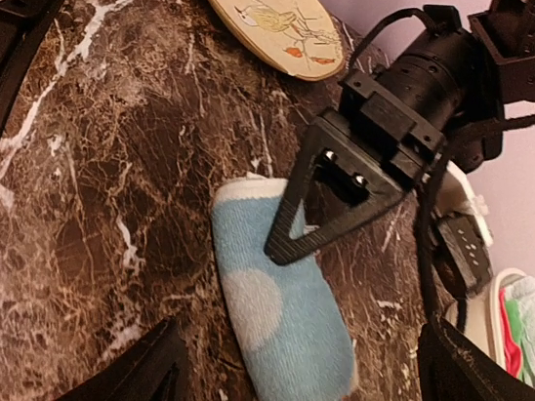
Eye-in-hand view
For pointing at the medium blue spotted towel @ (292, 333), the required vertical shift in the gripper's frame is down.
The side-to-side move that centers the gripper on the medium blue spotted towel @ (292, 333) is 0.5 centimeters to the left.
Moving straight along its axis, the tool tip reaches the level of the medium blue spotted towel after 4.6 centimeters.
